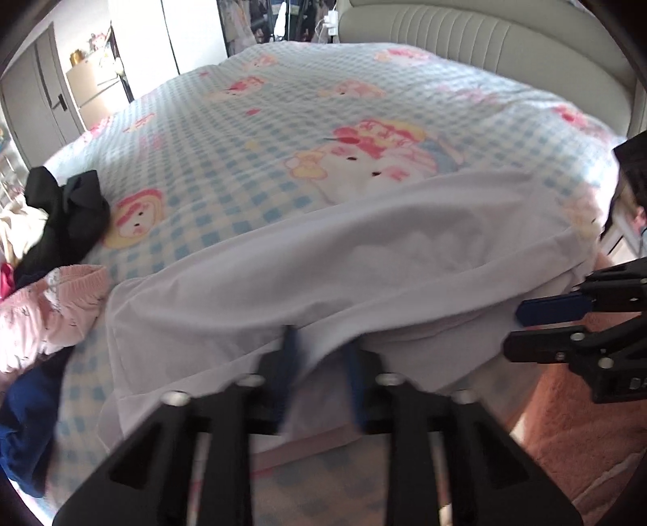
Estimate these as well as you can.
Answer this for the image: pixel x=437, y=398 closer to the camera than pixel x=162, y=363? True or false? True
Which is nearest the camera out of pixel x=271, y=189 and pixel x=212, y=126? Pixel x=271, y=189
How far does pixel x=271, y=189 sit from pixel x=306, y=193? 3.8 centimetres
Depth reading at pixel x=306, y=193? 23.6 centimetres
